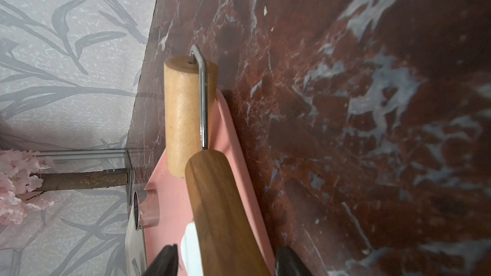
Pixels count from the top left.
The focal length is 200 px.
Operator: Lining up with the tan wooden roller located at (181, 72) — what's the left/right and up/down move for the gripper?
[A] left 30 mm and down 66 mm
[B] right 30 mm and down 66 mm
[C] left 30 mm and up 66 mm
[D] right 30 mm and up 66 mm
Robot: [C]
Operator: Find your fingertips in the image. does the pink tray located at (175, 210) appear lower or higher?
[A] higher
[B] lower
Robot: [A]
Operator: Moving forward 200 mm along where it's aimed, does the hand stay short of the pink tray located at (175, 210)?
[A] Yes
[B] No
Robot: [B]
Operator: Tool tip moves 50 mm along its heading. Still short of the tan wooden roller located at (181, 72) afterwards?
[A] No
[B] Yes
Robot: [B]
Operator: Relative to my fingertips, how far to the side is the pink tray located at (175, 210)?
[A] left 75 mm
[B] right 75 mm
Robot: [A]
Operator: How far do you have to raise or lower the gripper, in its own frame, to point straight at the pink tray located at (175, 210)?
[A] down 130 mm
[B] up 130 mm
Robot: [A]
